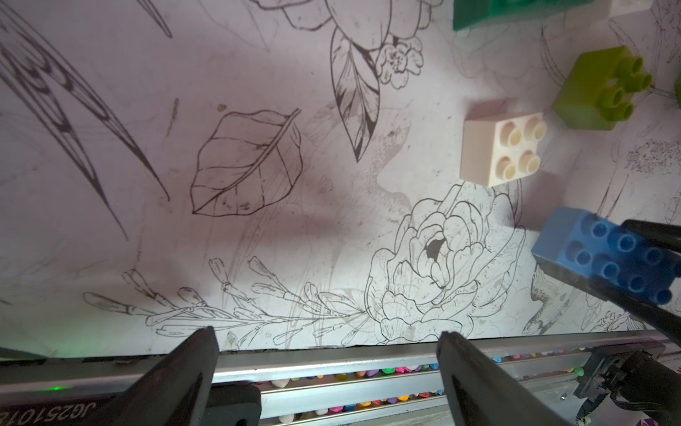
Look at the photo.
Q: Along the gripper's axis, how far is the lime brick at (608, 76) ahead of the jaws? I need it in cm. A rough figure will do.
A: 8 centimeters along the approach axis.
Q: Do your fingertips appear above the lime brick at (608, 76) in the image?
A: No.
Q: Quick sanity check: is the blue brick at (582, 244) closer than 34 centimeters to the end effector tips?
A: yes
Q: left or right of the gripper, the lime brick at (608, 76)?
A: The answer is right.
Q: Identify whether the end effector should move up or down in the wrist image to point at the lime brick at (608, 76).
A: Up, in the camera frame.
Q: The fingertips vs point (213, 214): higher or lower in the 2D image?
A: The fingertips are lower in the 2D image.
